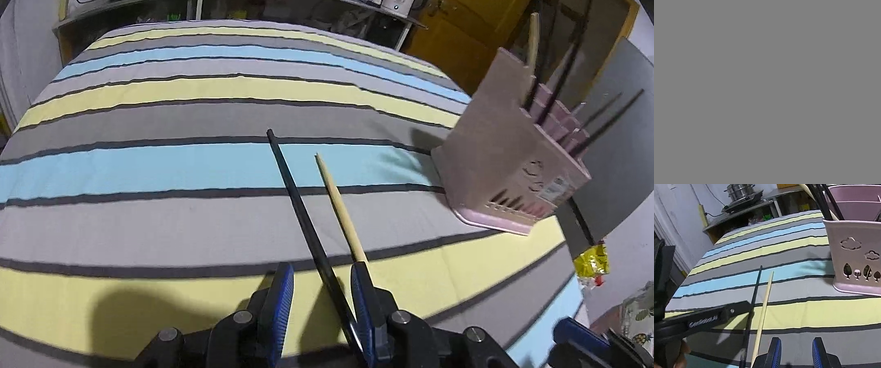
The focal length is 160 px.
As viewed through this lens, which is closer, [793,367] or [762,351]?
[793,367]

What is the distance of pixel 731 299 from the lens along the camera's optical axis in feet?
1.004

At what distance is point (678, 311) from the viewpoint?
36.8 cm

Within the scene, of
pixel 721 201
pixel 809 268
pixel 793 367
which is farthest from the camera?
pixel 721 201

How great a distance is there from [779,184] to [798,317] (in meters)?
1.577

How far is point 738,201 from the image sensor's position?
1.276 m

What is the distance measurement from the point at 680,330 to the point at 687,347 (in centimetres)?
5.5

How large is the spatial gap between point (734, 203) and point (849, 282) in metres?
1.347

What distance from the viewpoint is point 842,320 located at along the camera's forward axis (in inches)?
6.92

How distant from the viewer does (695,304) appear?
1.164ft

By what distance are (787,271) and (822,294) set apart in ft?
0.313

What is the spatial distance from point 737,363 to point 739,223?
58.89 inches

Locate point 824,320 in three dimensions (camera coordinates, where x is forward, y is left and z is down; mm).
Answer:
(187, -72, 57)

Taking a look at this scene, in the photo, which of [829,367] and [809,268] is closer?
[829,367]

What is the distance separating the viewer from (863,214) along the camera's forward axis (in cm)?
16.6

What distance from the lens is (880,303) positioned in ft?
0.554

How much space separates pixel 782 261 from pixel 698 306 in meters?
0.217

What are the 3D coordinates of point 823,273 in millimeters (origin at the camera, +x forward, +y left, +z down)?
(259, -95, -6)

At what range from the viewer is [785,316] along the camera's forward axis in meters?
0.218

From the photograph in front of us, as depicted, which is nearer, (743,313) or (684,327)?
(684,327)

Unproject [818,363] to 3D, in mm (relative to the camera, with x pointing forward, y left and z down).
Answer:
(82, -30, 53)

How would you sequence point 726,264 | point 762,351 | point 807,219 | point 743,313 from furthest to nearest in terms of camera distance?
point 807,219
point 726,264
point 743,313
point 762,351

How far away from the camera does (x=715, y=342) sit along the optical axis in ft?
0.774
